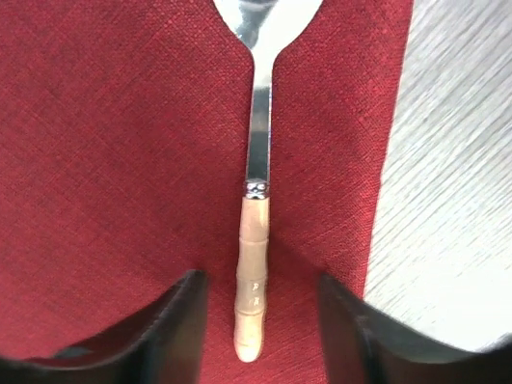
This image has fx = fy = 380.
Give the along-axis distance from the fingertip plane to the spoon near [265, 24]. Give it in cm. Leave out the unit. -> 4
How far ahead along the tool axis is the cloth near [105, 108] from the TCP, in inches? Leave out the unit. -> 1
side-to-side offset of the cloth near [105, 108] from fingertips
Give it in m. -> 0.05 to the left
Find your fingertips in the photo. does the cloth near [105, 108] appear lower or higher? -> higher
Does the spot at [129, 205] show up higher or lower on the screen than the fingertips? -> higher
